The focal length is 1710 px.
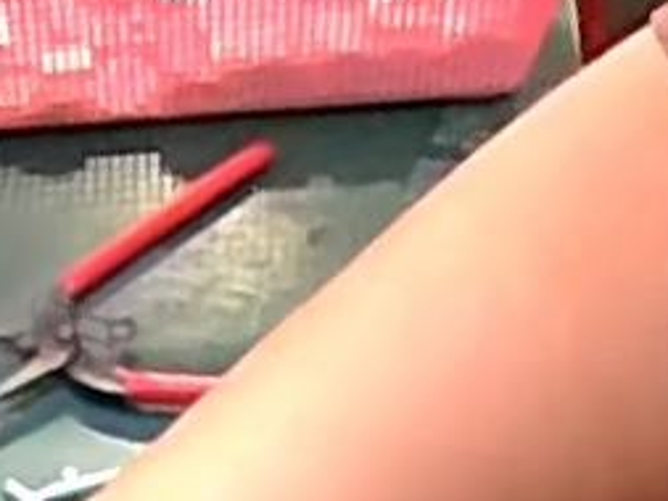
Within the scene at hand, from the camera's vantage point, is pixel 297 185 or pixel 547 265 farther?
pixel 297 185

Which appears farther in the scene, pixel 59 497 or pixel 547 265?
pixel 59 497

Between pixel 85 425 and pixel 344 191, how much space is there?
0.14 metres

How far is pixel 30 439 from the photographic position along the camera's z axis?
44.1cm

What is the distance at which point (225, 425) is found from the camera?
0.28 meters

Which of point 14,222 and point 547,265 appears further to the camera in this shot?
point 14,222

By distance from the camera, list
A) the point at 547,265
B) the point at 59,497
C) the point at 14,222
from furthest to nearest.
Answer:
the point at 14,222, the point at 59,497, the point at 547,265

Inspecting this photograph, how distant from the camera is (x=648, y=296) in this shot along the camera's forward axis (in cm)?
29.9

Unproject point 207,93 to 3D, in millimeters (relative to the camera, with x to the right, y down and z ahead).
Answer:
(-42, -52, 570)

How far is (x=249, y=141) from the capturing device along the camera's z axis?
56.4cm

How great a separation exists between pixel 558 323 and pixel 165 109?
0.30m

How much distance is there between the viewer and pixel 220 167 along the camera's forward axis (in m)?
0.55

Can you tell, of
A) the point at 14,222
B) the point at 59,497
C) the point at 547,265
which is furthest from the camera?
the point at 14,222

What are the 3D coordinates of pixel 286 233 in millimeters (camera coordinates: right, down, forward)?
(-15, -5, 527)

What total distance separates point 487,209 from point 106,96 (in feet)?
0.92

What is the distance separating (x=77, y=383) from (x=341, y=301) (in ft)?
0.56

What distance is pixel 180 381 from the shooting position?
45.1 centimetres

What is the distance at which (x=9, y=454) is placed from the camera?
0.44m

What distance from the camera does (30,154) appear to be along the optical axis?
0.56 metres

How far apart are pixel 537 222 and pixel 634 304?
0.02 m

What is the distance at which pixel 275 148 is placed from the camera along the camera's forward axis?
1.850 feet

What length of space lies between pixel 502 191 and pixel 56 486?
160mm

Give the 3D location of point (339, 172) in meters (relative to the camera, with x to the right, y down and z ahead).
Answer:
(0.002, -0.026, 0.562)
